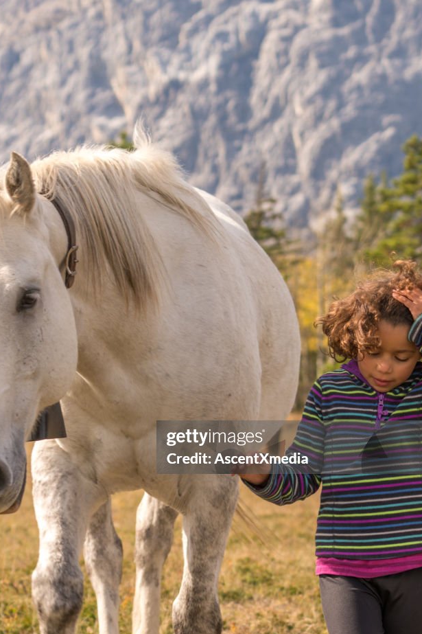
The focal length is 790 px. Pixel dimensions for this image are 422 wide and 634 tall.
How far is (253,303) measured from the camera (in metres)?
4.05

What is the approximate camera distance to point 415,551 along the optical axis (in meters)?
2.51

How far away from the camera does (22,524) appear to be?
9460 mm

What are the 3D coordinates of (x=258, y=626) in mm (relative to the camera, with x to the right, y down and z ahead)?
(303, 1979, 5030)

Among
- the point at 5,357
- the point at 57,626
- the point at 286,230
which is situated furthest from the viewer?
the point at 286,230

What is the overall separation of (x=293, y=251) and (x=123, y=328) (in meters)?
33.4

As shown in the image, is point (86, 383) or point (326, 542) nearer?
point (326, 542)

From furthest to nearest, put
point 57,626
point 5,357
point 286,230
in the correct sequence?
1. point 286,230
2. point 57,626
3. point 5,357

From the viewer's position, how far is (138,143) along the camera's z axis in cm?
402

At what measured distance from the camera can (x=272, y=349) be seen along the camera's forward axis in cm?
446

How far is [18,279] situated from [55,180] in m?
0.62

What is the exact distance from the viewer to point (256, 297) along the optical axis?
4.22 metres

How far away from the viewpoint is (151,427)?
3.29 metres

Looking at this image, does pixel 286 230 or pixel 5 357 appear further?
pixel 286 230

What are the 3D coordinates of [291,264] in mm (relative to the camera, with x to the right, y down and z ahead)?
(3700, -2403, 36540)

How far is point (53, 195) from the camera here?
2.99 meters

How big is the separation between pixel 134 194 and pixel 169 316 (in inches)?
21.5

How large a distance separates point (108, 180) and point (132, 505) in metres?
8.97

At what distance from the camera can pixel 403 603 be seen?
2.49 meters

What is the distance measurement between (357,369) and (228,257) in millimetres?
1182

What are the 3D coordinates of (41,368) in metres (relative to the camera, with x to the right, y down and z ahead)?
(-0.57, 0.17, 2.68)

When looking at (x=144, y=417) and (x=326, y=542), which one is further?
(x=144, y=417)

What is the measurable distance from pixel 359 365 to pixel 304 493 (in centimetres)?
48
